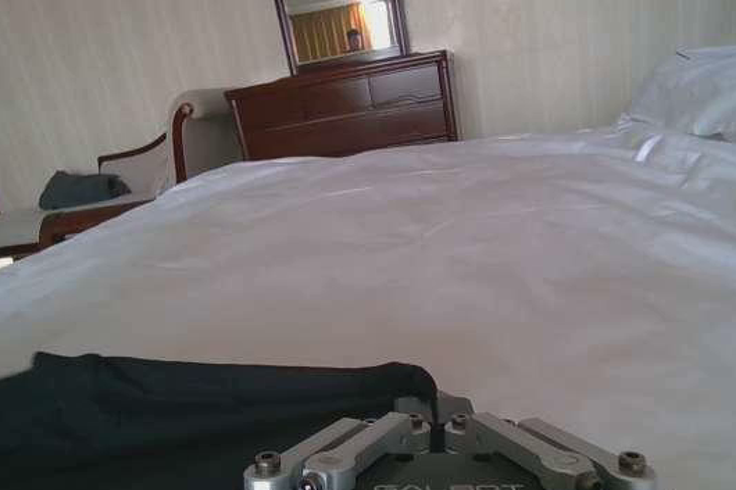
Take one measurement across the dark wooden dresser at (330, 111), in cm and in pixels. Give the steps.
Actual size ≈ 109.4 cm
Edge pixels: (236, 124), (451, 95)
Size in the image = √((451 − 236)² + (124 − 95)²) = 217 px
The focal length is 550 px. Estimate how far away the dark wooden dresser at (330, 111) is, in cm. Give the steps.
Depth = focal length × actual size / size in the image = 550 × 109.4 / 217 = 277.3 cm
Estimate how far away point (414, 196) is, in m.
0.68
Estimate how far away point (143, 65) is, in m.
3.16
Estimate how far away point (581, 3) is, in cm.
274.1
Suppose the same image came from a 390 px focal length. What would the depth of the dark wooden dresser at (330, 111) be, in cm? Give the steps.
Depth = focal length × actual size / size in the image = 390 × 109.4 / 217 = 196.6 cm
